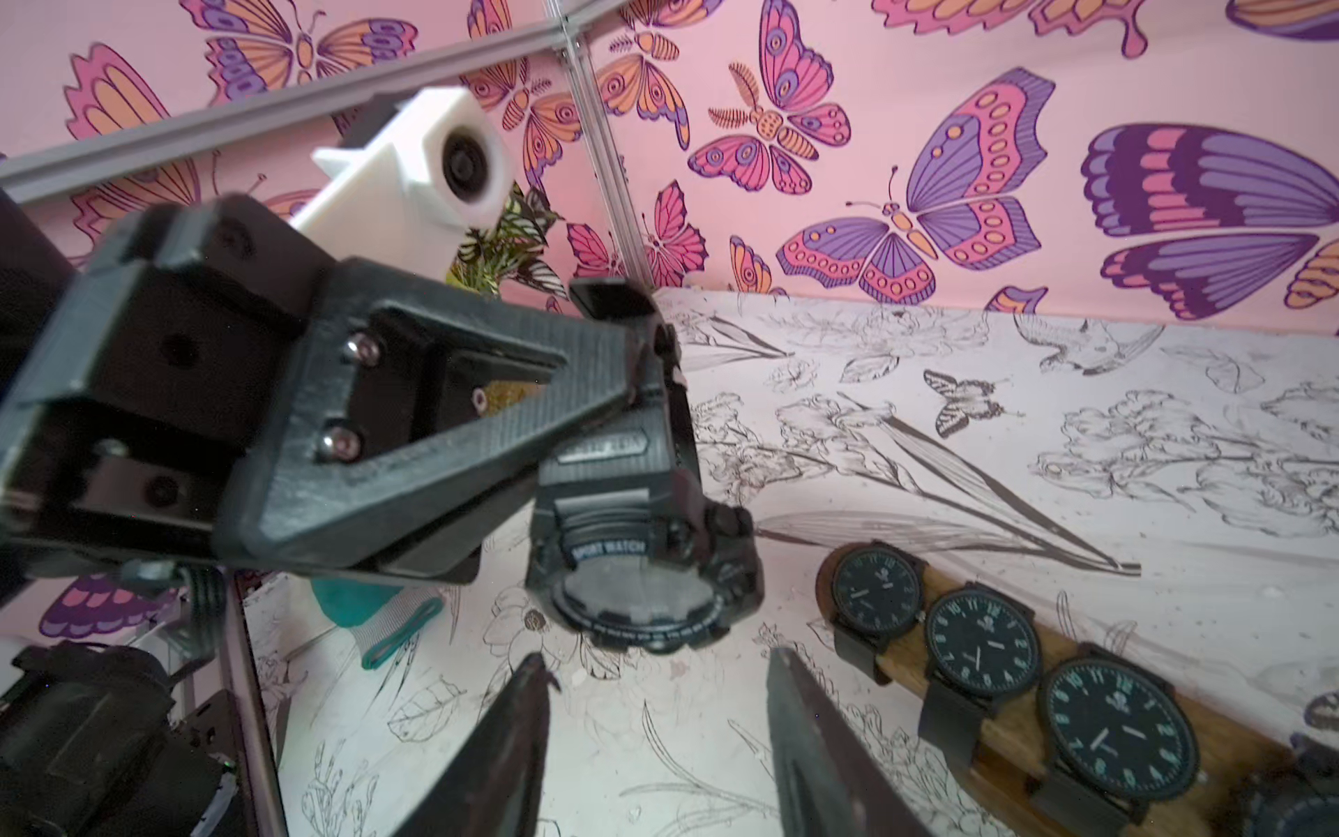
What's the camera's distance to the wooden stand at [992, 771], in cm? 20.3 centimeters.
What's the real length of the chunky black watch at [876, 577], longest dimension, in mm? I'd say 57 millimeters.
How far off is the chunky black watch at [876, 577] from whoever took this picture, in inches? 8.9 inches from the camera.
